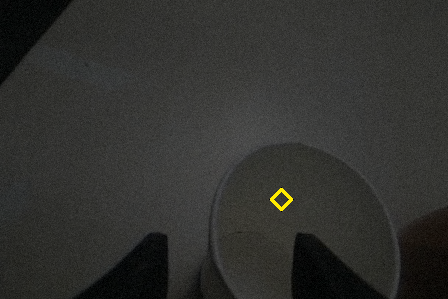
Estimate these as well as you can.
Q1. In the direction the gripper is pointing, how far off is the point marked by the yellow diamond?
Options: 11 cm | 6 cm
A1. 6 cm

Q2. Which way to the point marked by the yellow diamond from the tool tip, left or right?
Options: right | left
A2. right

